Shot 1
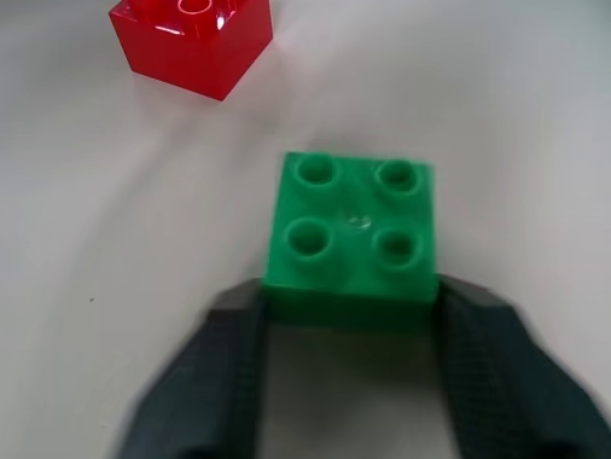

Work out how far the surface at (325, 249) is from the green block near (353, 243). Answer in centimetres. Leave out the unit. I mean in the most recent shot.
0.6
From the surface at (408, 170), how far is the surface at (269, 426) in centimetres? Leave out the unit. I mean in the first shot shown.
5.4
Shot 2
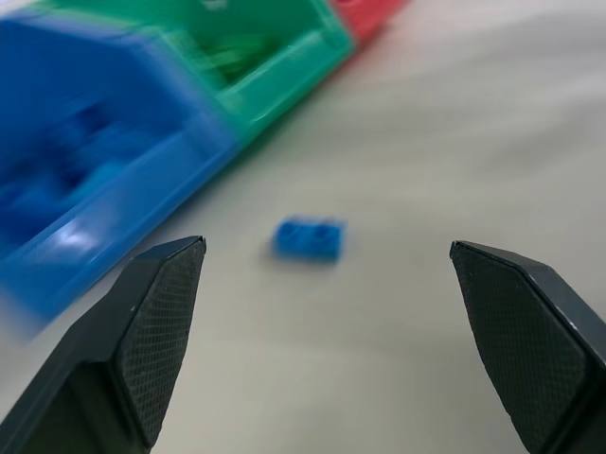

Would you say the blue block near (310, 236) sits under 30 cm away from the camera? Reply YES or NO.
YES.
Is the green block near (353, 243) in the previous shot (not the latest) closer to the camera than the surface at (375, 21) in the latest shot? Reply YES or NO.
YES.
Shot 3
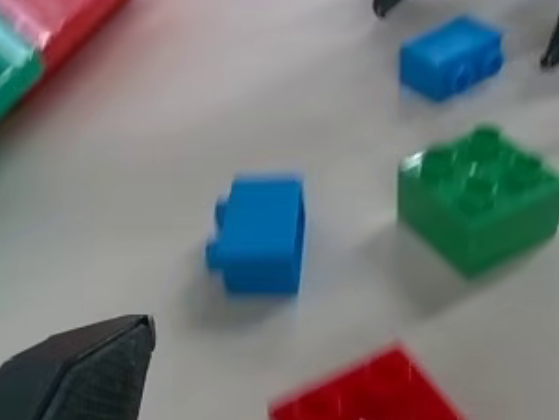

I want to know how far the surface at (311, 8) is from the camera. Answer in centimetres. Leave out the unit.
31.0
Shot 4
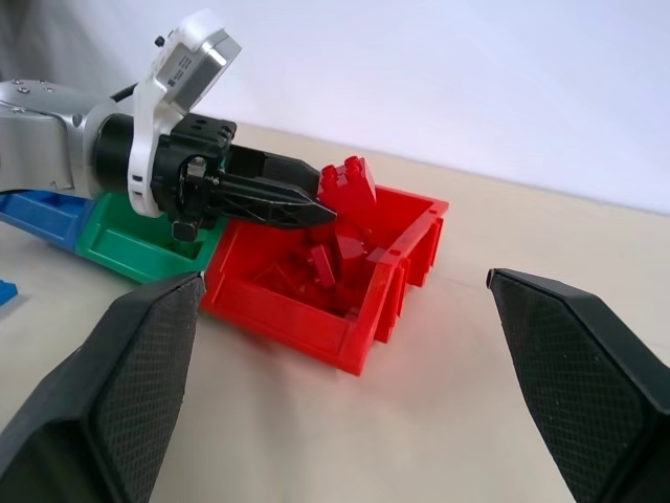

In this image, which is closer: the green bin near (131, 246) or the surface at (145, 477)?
surface at (145, 477)
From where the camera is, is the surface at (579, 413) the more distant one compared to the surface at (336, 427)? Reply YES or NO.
NO.
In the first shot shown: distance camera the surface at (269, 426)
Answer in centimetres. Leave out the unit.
8.4
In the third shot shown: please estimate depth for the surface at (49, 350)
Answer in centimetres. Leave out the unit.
8.2
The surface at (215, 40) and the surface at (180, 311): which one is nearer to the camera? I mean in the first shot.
surface at (180, 311)
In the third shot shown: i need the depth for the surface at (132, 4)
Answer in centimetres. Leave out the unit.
33.1
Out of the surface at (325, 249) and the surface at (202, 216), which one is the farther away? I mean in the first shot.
surface at (202, 216)
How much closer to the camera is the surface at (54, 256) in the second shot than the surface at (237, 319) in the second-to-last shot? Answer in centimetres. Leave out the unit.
3.6
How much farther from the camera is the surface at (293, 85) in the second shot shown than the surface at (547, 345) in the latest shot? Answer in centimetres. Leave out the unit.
15.7
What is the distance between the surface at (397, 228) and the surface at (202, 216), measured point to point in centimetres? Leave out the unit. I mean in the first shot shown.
4.9
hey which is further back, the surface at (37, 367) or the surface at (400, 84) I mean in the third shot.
surface at (400, 84)
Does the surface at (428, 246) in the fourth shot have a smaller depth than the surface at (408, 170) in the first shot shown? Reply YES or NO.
NO.
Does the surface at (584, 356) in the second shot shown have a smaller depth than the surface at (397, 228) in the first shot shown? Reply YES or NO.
YES.
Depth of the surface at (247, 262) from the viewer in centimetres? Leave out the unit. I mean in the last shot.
29.1
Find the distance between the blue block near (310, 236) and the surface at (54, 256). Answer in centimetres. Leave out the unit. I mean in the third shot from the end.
11.1
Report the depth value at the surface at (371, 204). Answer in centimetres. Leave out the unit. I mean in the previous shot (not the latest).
22.0
